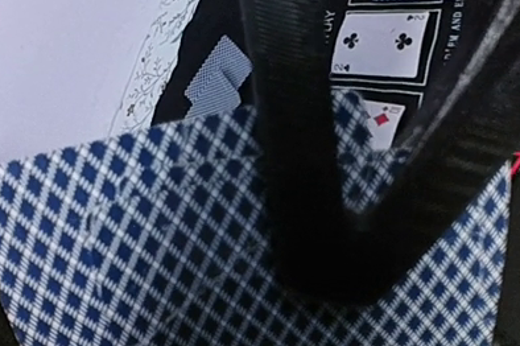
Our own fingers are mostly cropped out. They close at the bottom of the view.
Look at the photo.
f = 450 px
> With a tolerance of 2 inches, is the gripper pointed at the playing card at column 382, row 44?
no
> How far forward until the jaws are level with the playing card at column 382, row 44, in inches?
12.0 inches
